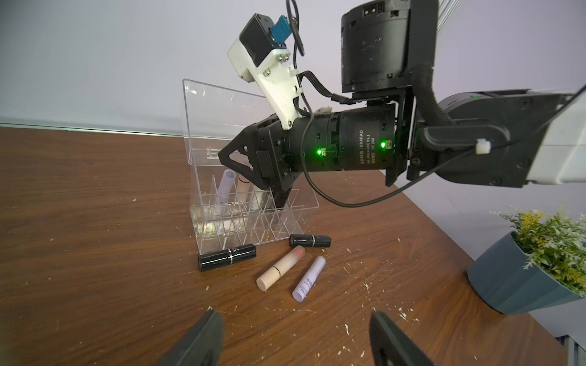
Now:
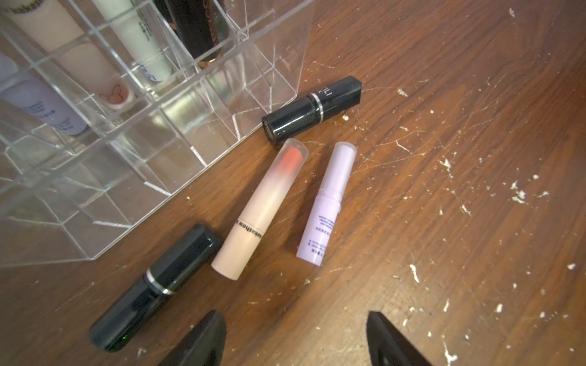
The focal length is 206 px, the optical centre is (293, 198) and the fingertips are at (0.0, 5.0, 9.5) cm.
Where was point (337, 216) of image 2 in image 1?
[312, 287]
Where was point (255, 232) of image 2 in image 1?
[279, 272]
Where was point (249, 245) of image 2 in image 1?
[275, 277]
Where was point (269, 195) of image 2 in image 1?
[287, 261]
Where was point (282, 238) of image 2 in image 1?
[286, 286]
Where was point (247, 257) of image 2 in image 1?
[272, 283]
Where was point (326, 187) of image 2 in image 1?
[311, 269]
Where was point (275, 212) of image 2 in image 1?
[287, 269]
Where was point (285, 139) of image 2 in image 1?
[297, 245]
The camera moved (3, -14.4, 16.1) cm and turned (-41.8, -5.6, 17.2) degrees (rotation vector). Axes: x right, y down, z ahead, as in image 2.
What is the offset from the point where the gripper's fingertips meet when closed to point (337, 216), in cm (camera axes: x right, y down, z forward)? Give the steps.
In image 1: (312, 287)
Lens distortion: small, but non-square pixels can throw off triangulation
Depth ≈ 15.4 cm
Right of the camera = (x - centre x) × depth / focal length = (337 - 293) × 15.4 / 206 = 3.3 cm
Down from the camera = (y - centre y) × depth / focal length = (216 - 198) × 15.4 / 206 = 1.3 cm
From the fingertips = (right, down, depth) - fingertips = (3.3, 1.3, 15.4) - (0.0, 5.0, 9.5) = (3.3, -3.7, 5.9) cm
Is that point where the fingertips would close? no
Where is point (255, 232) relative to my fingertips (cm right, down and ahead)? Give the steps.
In image 1: (279, 272)
Lens distortion: small, but non-square pixels can throw off triangulation
Depth ≈ 12.6 cm
Right of the camera ≈ -2.3 cm
Down from the camera ≈ 1.9 cm
From the fingertips = (right, down, depth) - fingertips = (-2.3, 1.9, 12.6) - (0.0, 5.0, 9.5) = (-2.3, -3.1, 3.1) cm
Is that point where the fingertips would close? no
